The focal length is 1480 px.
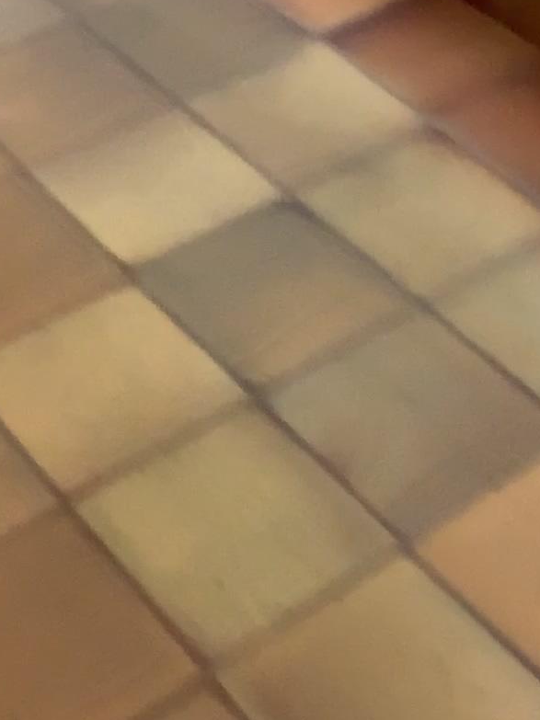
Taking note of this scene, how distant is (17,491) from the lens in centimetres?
156

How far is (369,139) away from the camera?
78.5 inches

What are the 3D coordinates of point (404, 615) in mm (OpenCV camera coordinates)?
(131, 251, 1485)

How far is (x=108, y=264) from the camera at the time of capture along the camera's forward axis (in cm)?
181

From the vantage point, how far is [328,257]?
6.01 feet

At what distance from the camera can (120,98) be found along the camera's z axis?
203 cm

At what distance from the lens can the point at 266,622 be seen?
1.47 metres

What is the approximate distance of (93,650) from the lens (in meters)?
1.44

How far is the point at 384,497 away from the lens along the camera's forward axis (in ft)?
5.19

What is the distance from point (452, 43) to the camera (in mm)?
2155
